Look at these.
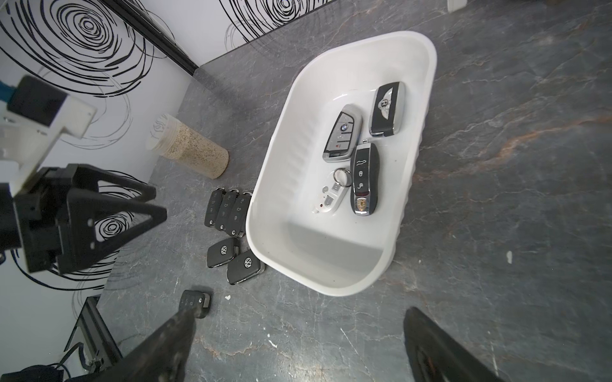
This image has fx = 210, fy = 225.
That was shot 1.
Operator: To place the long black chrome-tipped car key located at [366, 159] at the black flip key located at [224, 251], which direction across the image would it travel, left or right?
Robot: left
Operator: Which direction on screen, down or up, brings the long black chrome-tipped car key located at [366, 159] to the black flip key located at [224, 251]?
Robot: down
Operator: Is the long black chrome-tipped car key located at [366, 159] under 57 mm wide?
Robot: yes
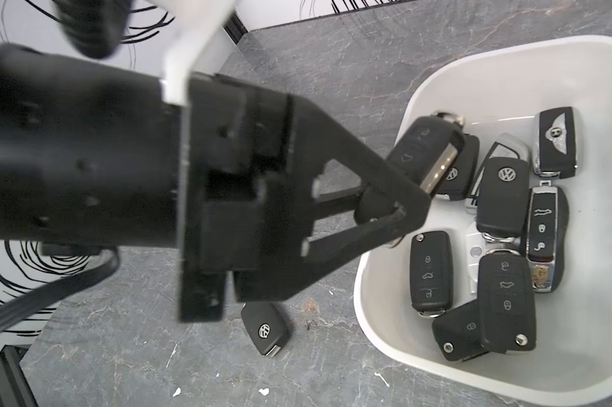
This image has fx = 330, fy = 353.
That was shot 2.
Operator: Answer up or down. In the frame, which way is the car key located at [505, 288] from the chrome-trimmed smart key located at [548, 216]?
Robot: down
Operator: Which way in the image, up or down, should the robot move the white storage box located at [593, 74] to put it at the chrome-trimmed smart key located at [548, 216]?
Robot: down
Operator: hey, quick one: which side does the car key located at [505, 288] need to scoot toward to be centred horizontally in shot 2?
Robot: left
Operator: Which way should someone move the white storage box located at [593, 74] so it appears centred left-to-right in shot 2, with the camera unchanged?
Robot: left
